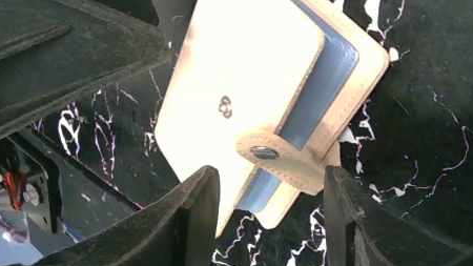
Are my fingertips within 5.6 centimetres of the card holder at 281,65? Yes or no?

Yes.

